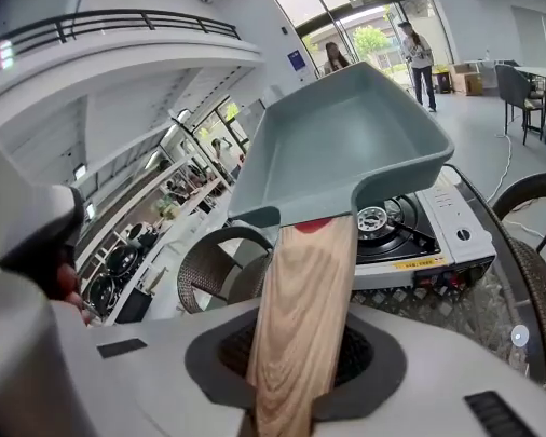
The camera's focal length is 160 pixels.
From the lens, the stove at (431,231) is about 0.2 m away.
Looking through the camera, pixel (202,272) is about 0.9 m away.
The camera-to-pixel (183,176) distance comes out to 2.2 m.
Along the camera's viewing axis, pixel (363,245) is 0.3 m out.
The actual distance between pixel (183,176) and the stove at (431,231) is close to 2.6 m.
